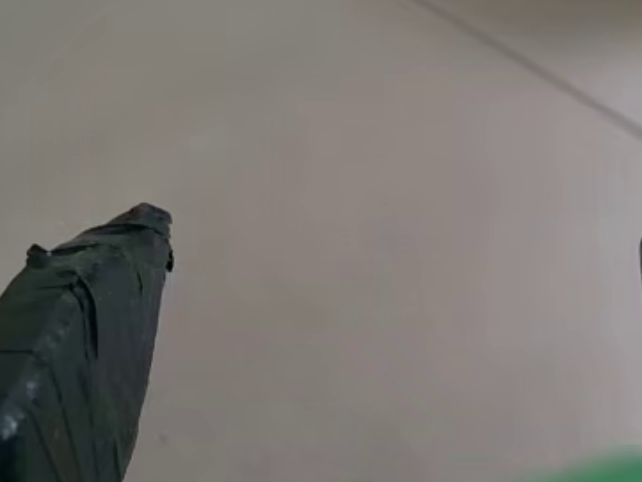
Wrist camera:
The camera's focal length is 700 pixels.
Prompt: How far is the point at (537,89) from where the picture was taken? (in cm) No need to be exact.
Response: The depth is 28 cm.

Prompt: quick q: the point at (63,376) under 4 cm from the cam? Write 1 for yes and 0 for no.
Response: 0

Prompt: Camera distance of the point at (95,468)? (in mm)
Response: Roughly 75 mm.

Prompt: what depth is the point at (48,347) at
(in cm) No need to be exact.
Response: Looks like 7 cm.

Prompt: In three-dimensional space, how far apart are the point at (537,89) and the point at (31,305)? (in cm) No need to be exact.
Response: 25 cm

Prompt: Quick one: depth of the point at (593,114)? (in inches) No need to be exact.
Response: Somewhere near 11 in.

